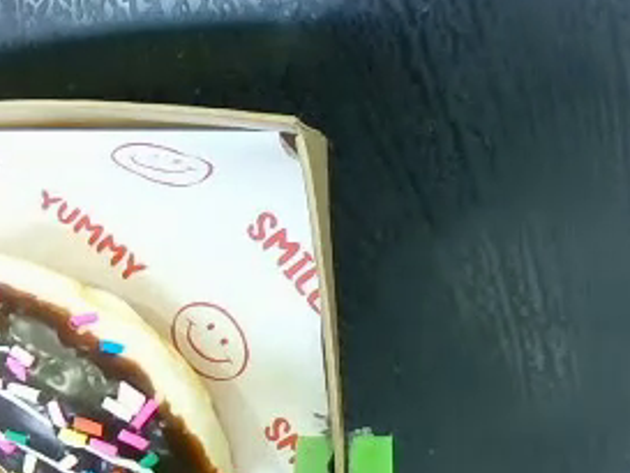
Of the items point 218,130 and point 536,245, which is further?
point 536,245

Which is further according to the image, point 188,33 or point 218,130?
point 188,33

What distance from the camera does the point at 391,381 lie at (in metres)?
0.201

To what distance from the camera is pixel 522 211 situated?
0.181m

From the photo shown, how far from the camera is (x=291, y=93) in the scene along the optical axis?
172 millimetres

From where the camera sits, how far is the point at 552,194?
0.179 m

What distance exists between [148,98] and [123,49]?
12mm

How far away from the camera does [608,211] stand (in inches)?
7.11

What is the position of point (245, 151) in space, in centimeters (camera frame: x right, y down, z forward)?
(-1.1, -1.4, 13.3)

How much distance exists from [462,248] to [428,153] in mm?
24

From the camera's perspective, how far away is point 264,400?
15.2 centimetres

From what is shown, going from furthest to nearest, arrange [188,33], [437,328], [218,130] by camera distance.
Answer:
[437,328] > [188,33] > [218,130]

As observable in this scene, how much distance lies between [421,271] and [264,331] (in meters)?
0.054

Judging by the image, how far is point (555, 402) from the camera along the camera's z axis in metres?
0.203

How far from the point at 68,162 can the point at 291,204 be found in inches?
1.53

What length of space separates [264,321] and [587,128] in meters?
0.082

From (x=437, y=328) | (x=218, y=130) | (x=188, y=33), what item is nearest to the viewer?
(x=218, y=130)

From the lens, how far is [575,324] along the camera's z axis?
193 mm

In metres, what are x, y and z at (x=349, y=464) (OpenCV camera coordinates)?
(0.005, 0.036, 0.130)

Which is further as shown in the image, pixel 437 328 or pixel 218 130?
pixel 437 328

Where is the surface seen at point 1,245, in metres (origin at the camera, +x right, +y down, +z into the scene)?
(-0.058, 0.001, 0.146)

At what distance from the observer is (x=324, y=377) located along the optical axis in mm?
148
